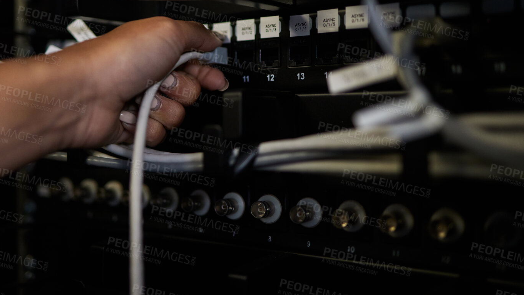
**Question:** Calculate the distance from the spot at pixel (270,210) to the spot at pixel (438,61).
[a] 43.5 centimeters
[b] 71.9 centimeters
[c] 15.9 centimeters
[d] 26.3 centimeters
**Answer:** c

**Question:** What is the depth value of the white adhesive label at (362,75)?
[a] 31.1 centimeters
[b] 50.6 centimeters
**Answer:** a

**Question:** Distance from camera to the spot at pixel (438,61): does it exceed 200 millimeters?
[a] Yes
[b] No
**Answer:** a

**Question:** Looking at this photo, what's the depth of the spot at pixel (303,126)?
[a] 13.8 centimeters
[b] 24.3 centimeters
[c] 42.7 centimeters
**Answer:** c

